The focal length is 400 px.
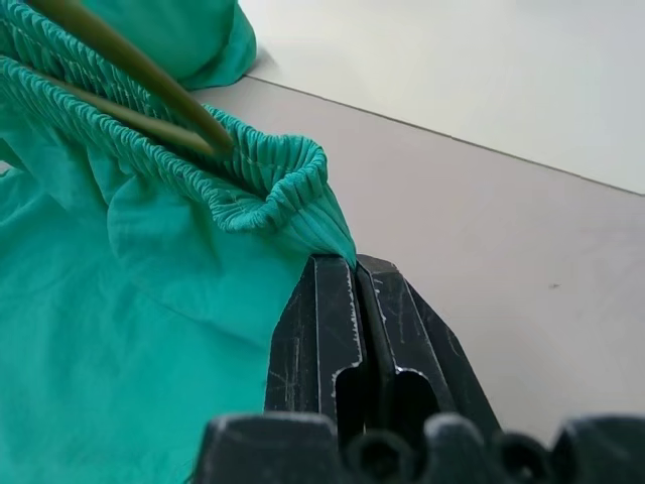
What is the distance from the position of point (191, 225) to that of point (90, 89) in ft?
0.161

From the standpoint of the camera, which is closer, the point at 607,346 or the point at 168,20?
the point at 607,346

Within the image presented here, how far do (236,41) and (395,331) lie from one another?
32.7 cm

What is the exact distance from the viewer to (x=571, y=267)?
0.187 metres

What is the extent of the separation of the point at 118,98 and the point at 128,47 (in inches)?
1.82

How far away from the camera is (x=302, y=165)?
0.284 feet

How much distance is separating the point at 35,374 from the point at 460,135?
0.873 feet

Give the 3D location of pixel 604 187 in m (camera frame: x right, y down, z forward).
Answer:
(0.153, -0.029, 0.213)

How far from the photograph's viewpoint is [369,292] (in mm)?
72

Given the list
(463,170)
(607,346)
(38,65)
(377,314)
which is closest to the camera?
(377,314)

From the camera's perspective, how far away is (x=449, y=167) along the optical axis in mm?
237

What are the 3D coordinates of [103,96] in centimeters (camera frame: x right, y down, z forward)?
(-5.6, -3.8, 10.4)

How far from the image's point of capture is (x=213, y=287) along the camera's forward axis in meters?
0.149

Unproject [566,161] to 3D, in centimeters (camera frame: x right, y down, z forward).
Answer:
(14.2, -4.6, 22.7)

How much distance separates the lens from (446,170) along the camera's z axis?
0.774 ft

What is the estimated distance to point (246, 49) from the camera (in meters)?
0.330

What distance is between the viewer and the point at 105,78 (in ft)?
0.325

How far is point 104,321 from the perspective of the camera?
7.62 inches

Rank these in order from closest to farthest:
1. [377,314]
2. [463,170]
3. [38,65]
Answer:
[377,314], [38,65], [463,170]

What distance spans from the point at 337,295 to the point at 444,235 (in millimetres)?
153

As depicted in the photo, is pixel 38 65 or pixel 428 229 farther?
pixel 428 229

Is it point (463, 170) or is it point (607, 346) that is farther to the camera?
point (463, 170)

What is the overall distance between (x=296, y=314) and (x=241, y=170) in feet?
0.129
